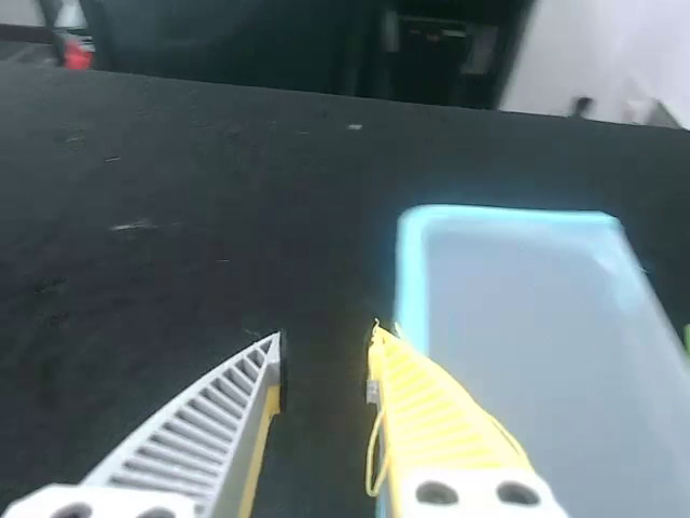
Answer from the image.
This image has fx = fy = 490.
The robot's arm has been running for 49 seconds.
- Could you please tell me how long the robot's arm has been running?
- The robot's arm has been running for 49 seconds.
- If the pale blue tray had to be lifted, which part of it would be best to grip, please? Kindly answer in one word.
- Rim
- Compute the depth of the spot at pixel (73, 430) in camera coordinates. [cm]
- 21.0 centimeters
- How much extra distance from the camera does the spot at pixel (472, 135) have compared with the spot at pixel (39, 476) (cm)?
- 19.4 centimeters
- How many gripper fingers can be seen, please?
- Two gripper fingers
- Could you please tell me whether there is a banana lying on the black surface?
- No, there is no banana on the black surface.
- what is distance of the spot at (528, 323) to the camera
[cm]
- 25.7 centimeters
